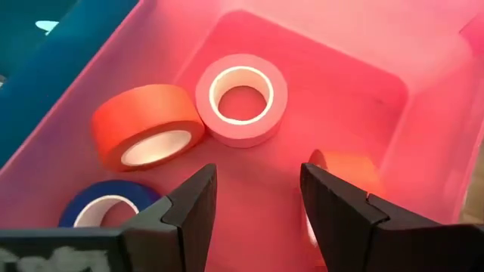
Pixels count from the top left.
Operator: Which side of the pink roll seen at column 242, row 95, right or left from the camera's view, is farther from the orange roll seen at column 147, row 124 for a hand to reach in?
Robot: Right
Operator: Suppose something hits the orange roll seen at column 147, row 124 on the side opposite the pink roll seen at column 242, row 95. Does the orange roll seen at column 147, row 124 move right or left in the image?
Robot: Right
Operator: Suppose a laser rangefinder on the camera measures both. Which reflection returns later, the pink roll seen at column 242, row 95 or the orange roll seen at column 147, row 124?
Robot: The pink roll
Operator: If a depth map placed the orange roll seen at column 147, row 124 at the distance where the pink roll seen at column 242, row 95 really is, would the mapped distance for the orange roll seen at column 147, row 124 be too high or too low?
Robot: Too high
